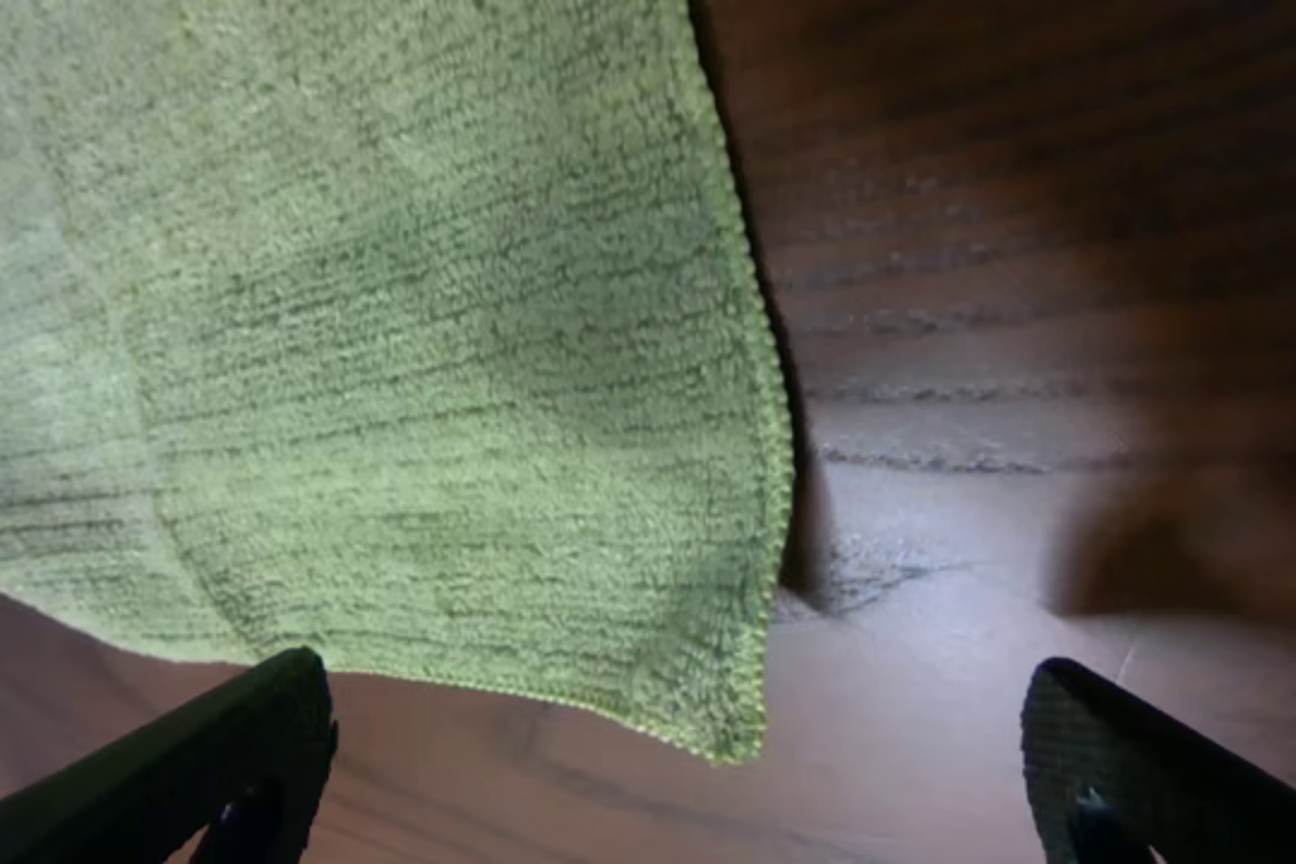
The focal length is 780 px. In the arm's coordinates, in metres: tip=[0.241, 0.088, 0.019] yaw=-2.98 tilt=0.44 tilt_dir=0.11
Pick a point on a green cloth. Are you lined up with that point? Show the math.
Green cloth: pixel (349, 409)
Going straight down, the gripper lands at: (735, 613)
Error right in the image ≈ -0.084 m
Error up in the image ≈ 0.013 m
Image right, in the arm's axes = (cos(yaw), sin(yaw)) = (cos(-2.98), sin(-2.98)) = (-0.987, -0.161)
Image up, in the arm's axes = (-sin(yaw), cos(yaw)) = (0.161, -0.987)
Move = error right × image right + error up × image up = -0.084 × (-0.987, -0.161) + 0.013 × (0.161, -0.987) = (0.085, 0.001) m
New position = tip + move = (0.241, 0.088) + (0.085, 0.001) = (0.326, 0.089) m
Distance to move = √(0.085² + 0.001²) = 0.085 m
Lined up (within 0.02 m)? 0.085 ≥ 0.02, so no
